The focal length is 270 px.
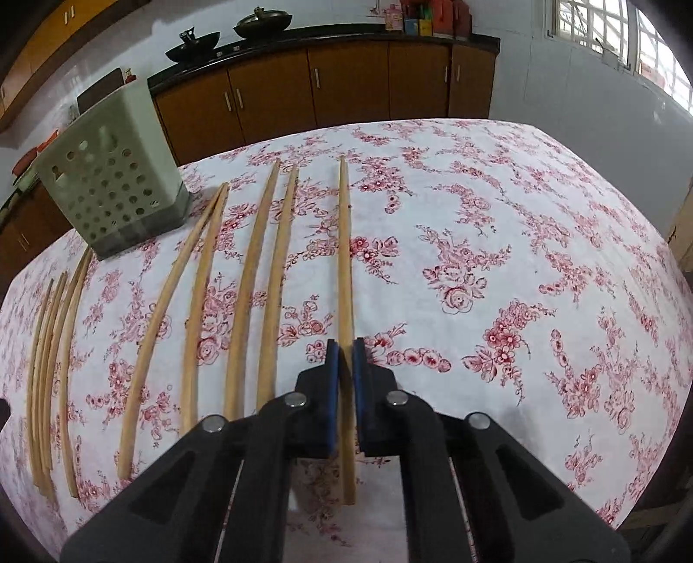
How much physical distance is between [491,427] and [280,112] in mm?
1384

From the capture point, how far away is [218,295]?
155mm

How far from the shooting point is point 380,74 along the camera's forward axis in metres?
1.03

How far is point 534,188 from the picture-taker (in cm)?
21.5

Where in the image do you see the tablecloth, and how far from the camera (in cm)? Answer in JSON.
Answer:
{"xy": [520, 217], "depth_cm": 18.5}

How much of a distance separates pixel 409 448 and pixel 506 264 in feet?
0.47

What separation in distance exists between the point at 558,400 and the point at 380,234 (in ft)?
0.50

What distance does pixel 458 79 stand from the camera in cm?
109.3

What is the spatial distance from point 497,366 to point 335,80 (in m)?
1.37

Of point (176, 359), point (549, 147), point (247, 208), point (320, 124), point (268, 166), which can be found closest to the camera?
point (176, 359)

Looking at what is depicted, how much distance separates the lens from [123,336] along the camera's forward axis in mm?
138

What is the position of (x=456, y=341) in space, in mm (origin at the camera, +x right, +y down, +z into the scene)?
(57, 31, 127)

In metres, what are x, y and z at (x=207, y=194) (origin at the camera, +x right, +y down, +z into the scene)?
(-0.140, -0.090, 0.234)

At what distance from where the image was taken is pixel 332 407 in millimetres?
79

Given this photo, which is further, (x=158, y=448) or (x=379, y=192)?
(x=379, y=192)

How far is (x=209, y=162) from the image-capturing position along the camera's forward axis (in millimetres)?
282

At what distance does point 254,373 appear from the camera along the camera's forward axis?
0.12m

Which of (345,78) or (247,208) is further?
(345,78)
